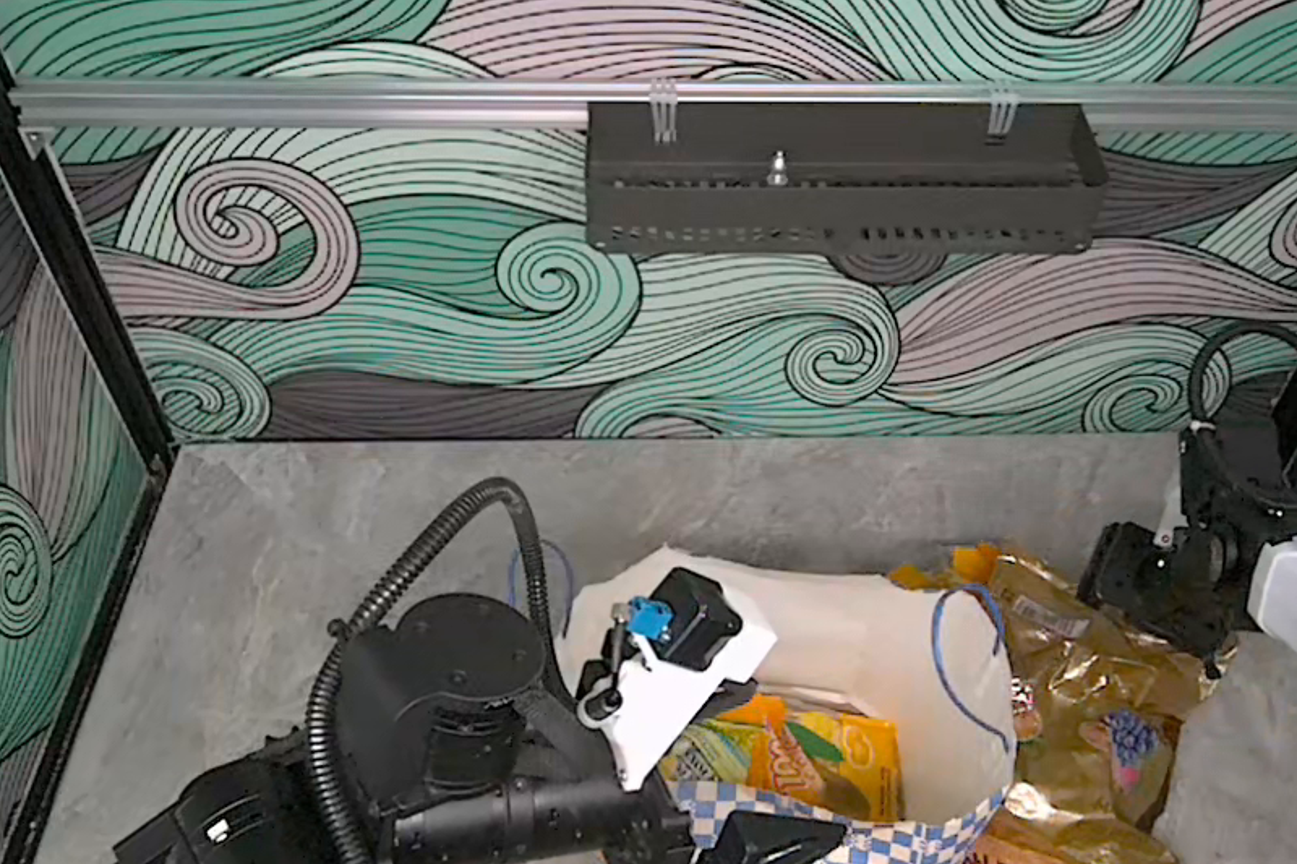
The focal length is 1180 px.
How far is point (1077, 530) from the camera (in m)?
1.179
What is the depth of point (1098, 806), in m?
0.902
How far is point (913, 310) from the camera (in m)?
1.180
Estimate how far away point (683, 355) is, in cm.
120.9
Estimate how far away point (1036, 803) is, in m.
0.905
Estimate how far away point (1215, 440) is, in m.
0.780
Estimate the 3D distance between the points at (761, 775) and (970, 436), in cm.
54.5
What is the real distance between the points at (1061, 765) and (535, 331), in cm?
64.1
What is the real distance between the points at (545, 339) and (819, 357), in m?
0.283
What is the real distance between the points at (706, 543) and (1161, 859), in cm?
49.3
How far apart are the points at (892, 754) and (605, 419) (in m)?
0.511
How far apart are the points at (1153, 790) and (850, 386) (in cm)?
51.5
